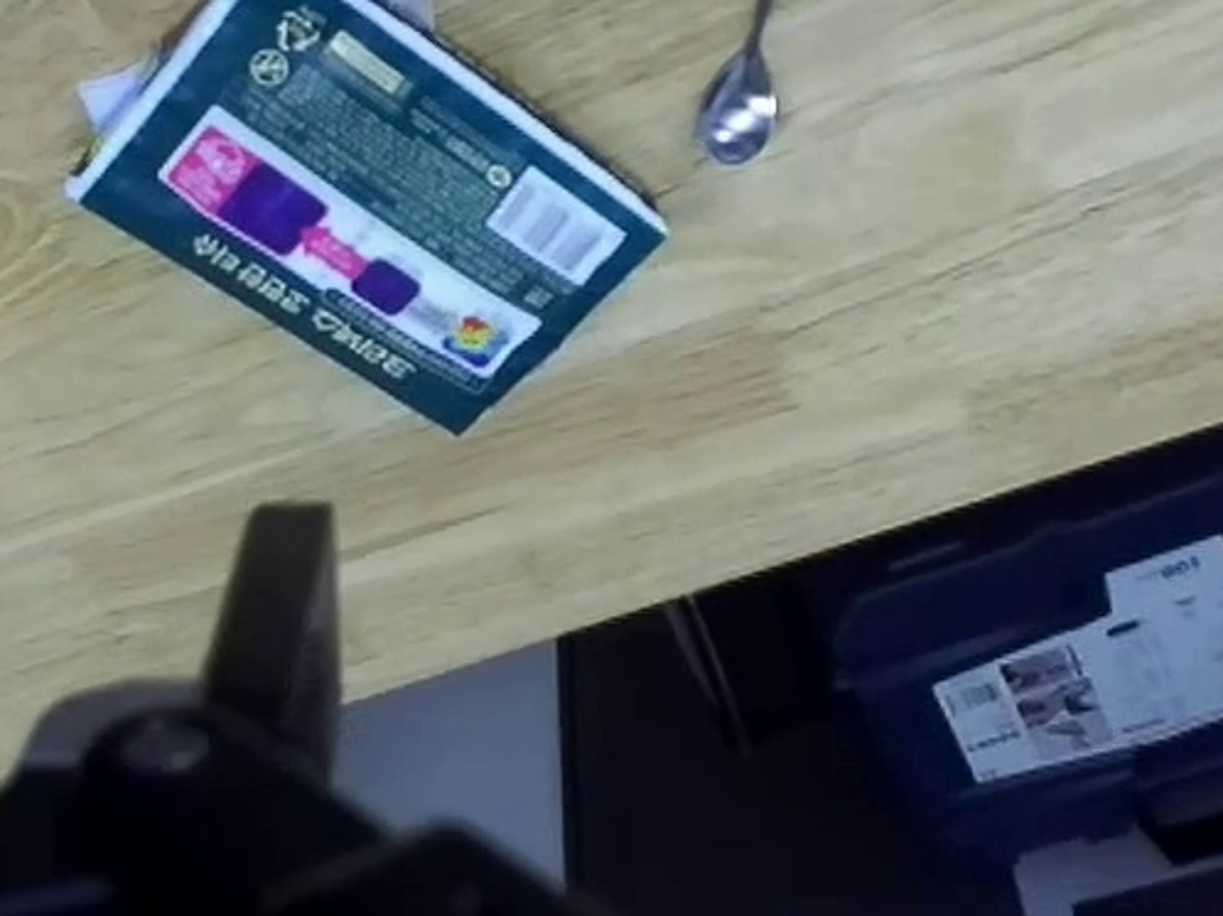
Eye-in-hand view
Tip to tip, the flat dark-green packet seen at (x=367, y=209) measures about 15.9 centimetres.
